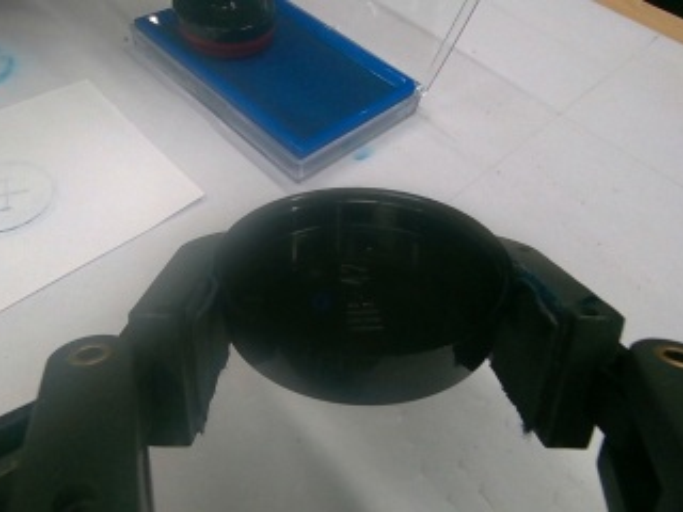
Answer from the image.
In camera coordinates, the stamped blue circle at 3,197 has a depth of 18.2cm.
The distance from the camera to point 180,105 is 22.9cm.
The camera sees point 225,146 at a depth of 21.7cm.
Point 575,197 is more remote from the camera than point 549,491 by 8.2cm.
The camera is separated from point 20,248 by 17.0cm.
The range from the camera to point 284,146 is 20.3cm.
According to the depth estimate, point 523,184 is 23.1cm from the camera.
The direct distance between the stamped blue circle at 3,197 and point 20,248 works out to 3.0cm.
